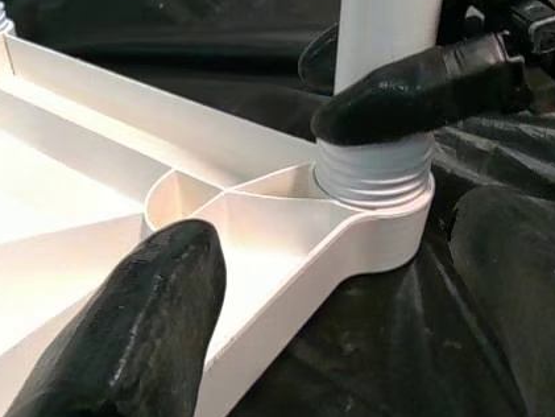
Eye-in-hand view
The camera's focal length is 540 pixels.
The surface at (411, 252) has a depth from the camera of 23cm.
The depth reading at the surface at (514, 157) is 30cm.
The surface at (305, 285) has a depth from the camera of 19cm.
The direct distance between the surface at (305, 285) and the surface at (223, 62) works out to 23cm.
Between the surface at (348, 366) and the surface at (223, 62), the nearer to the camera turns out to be the surface at (348, 366).
